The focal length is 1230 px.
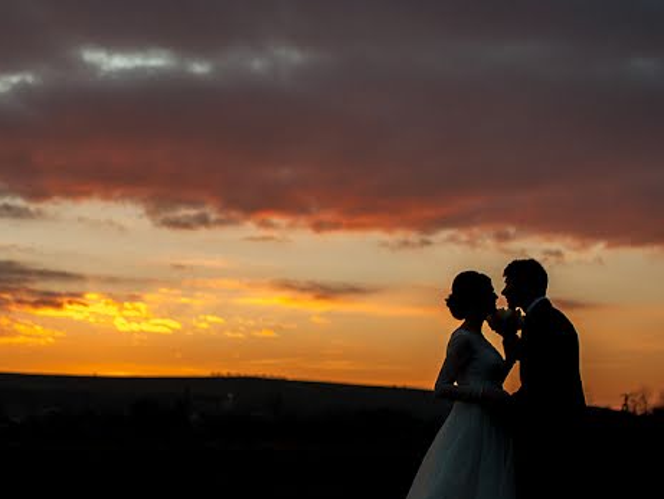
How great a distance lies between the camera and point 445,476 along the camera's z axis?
861 cm

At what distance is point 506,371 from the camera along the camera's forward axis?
28.3 feet

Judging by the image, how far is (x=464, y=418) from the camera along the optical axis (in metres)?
8.70

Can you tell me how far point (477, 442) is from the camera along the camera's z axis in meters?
8.65

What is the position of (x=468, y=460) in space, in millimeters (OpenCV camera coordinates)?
(958, 1480, 8634)

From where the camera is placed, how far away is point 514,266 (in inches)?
333

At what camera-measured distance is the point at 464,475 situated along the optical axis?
8.61 metres

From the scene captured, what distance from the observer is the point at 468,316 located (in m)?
8.75

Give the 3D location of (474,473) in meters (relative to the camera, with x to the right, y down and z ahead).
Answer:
(1.00, 1.57, 8.66)

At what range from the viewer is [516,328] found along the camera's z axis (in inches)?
344

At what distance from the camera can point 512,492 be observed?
8695mm
